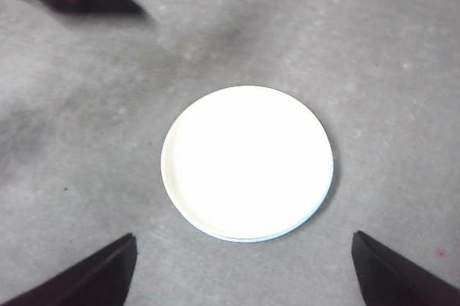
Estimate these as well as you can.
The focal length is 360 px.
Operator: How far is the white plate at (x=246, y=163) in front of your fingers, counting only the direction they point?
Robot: 31.6 cm
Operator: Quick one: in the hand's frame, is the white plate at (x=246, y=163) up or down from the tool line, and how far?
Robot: 9.8 cm down
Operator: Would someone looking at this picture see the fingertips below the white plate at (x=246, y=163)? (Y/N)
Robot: Y
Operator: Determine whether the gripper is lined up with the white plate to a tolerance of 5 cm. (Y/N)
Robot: N
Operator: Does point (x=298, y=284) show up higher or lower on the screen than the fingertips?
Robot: lower
